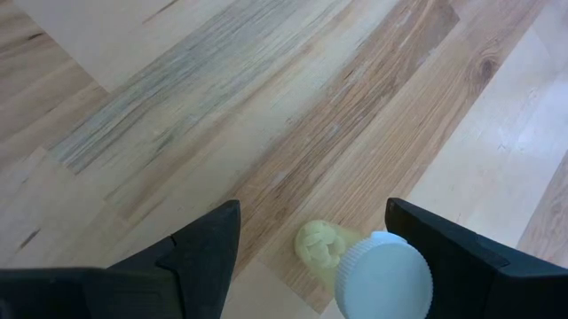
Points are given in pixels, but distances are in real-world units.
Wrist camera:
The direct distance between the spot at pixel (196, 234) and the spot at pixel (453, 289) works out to 2.6 inches.
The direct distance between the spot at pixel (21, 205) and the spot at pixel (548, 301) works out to 5.6 inches.
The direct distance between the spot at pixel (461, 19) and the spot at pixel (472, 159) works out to 3.5 inches.
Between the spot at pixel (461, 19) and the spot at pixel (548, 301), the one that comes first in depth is the spot at pixel (548, 301).
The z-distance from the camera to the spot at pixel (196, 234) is 2.9 inches.
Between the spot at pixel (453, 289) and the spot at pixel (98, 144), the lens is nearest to the spot at pixel (453, 289).
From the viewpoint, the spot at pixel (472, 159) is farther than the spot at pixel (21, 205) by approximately 3.1 inches.
